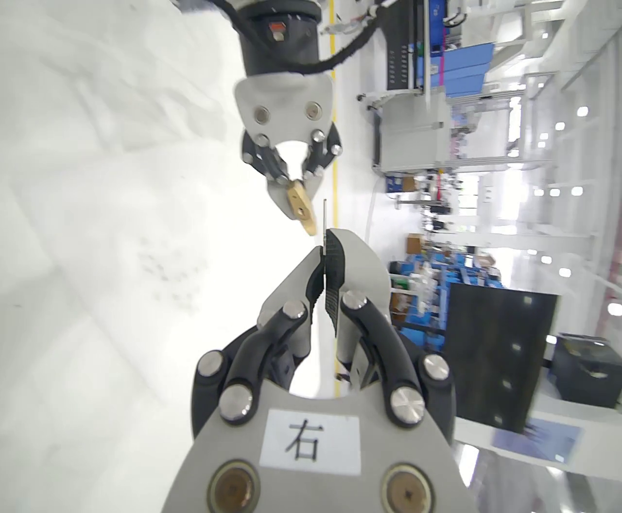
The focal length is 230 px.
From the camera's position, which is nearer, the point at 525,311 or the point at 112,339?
the point at 112,339

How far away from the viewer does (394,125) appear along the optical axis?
297.2cm

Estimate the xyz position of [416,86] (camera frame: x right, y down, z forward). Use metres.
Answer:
(1.068, -1.711, 2.461)

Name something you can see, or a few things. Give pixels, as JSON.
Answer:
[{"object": "key", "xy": [324, 215]}]

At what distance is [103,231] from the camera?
0.225m

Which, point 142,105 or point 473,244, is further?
point 473,244

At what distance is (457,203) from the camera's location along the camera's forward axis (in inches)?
245.82

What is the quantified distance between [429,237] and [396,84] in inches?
185.36

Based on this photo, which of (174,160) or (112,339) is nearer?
(112,339)

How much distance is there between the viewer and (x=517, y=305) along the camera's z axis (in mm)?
1718

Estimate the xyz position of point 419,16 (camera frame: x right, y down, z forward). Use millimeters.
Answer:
(1055, -2384, 2274)

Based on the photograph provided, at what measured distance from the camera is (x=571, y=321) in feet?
14.197

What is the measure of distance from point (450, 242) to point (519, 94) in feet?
14.310

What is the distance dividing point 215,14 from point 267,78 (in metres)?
0.291

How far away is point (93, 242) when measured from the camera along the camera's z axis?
21.9 centimetres

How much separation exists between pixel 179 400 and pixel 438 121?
336.5 cm

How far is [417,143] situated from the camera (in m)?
2.895

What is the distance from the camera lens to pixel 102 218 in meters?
0.223
